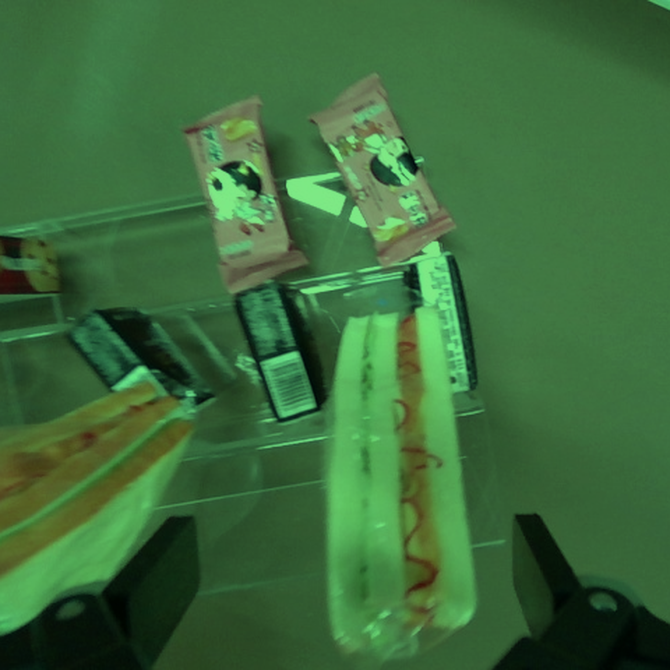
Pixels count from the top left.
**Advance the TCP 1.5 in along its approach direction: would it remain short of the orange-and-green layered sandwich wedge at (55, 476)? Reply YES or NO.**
YES

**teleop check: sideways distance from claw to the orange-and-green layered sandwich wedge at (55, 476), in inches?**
Roughly 4.9 in left.

